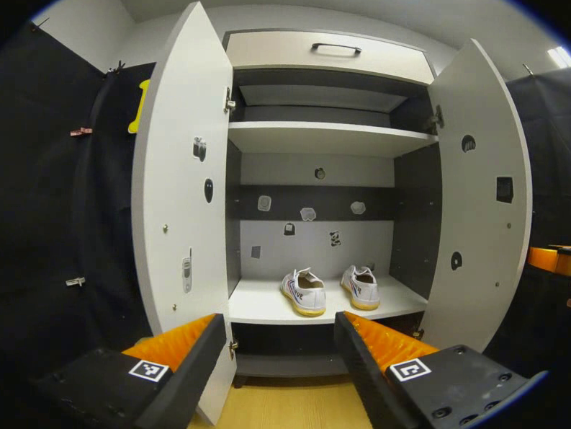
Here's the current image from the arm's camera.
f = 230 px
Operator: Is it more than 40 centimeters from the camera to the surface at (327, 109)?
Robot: Yes
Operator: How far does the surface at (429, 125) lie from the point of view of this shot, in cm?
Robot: Approximately 44.1 centimeters.
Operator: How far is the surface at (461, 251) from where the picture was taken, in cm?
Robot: The camera is 35.0 centimeters from the surface at (461, 251).
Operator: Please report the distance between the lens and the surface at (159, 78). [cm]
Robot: Approximately 16.5 centimeters.
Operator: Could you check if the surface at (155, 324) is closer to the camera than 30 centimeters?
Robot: Yes
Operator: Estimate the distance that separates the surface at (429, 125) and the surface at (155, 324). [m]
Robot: About 0.659 meters.
